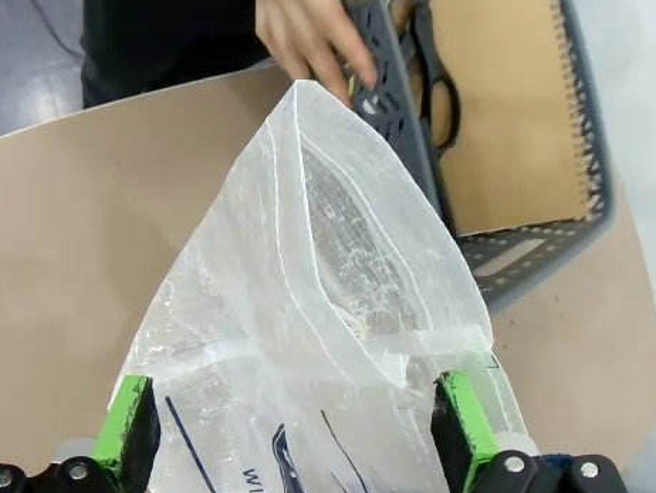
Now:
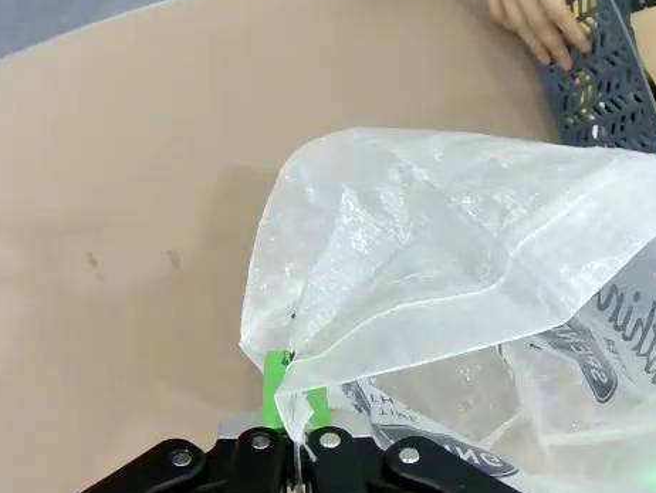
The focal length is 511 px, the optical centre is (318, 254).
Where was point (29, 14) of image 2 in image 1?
out of view
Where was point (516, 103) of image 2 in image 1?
hidden
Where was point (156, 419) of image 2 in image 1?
out of view
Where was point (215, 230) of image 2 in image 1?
out of view
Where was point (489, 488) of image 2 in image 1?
on the gripper
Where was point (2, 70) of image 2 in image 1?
out of view
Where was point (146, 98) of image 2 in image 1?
out of view
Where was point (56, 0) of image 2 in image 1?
out of view
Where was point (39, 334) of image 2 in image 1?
out of view
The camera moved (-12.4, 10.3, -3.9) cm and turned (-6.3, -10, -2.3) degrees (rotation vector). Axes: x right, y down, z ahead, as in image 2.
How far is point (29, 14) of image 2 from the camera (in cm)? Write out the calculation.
Same point in image 1: out of view, so can't triangulate
Depth by eye ≈ 107.8 cm
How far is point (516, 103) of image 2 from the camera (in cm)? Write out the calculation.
Same point in image 1: hidden, so can't triangulate
Depth by eye ≈ 44.6 cm
